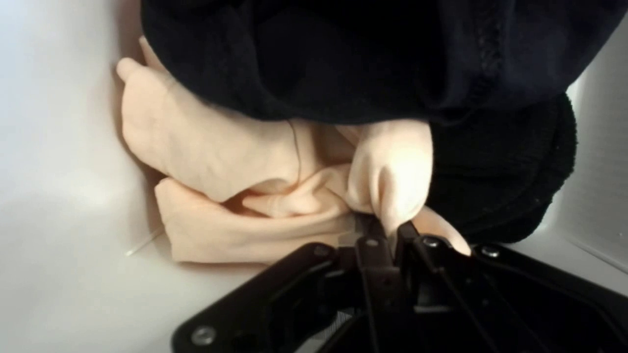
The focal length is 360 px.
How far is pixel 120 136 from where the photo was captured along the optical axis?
0.555ft

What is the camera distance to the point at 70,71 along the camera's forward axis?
0.140 metres

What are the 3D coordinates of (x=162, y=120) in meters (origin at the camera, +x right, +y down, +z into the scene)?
(-0.066, -0.025, 0.155)

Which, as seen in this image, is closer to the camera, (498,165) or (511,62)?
(511,62)

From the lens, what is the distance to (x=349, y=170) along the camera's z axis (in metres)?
0.144

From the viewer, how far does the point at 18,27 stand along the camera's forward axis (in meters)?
0.117

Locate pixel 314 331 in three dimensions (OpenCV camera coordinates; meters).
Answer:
(0.000, 0.050, 0.117)

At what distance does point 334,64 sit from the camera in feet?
0.411

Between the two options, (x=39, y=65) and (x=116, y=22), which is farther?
(x=116, y=22)

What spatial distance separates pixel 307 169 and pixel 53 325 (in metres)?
0.106

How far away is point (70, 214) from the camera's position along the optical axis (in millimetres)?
143

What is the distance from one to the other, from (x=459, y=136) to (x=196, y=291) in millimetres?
135

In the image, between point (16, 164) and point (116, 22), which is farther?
point (116, 22)

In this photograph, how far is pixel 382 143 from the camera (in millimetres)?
128

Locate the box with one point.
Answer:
(58,171)

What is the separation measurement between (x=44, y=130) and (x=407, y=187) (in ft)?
0.435

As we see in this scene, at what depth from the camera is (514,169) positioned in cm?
15.4

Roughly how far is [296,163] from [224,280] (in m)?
0.072
